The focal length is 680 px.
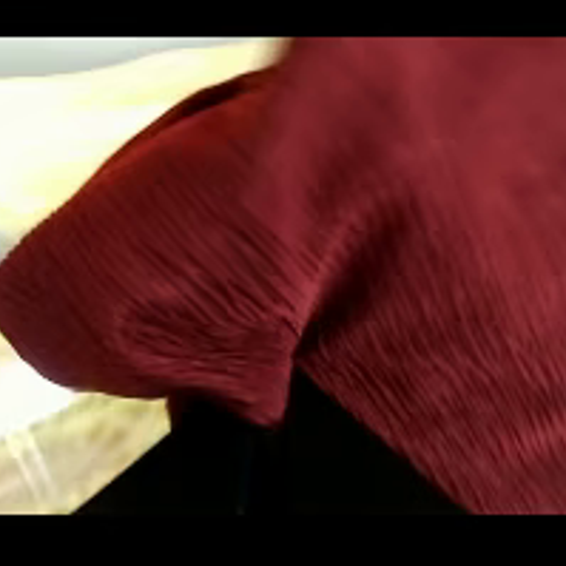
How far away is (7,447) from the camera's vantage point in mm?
149

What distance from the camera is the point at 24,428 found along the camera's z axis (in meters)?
0.150

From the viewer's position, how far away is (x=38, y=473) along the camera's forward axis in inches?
6.19

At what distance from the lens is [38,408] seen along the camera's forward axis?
0.149 meters

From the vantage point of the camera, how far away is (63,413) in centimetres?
15.4

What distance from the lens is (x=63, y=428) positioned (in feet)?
0.510

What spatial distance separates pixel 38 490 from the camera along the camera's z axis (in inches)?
6.28
